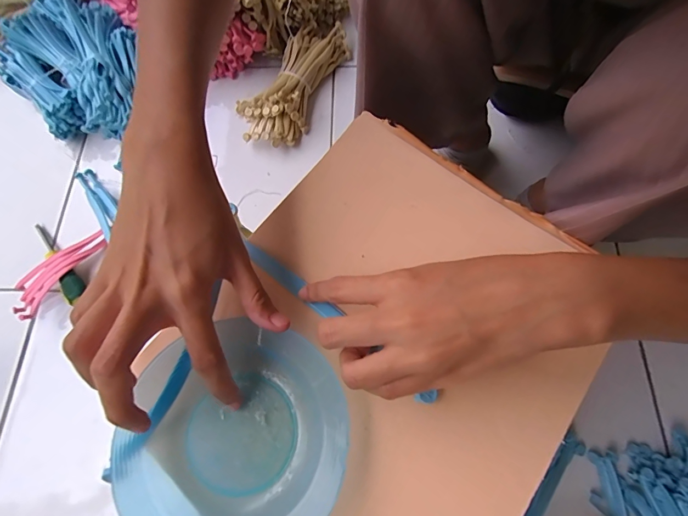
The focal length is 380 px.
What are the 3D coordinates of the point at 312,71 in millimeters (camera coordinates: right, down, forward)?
(-50, -293, 600)

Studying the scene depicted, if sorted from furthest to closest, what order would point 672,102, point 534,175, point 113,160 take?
point 113,160
point 534,175
point 672,102

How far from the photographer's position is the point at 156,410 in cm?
23.0

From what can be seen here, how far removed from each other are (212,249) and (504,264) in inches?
6.18

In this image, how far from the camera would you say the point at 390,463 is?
232 millimetres

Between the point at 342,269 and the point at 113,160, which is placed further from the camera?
the point at 113,160

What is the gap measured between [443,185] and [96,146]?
2.031ft

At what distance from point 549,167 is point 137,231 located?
22.31 inches

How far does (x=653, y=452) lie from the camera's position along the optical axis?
43.1 centimetres

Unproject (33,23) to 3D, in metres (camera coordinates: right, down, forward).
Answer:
(-0.477, -0.361, 0.587)

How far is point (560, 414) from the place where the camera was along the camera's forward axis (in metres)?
0.232

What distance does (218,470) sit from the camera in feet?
0.729

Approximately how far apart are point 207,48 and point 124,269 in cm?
15.3

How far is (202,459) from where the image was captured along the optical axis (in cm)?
22.3

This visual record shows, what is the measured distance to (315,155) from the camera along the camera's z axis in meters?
0.593

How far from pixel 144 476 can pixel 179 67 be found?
238mm

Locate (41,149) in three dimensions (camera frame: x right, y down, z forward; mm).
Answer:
(-626, -225, 790)

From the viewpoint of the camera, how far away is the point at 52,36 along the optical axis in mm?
593

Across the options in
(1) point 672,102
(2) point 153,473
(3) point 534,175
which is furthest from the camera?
(3) point 534,175

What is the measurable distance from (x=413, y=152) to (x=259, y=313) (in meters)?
0.170

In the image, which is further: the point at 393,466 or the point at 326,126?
the point at 326,126

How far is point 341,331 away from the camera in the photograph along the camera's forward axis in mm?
203
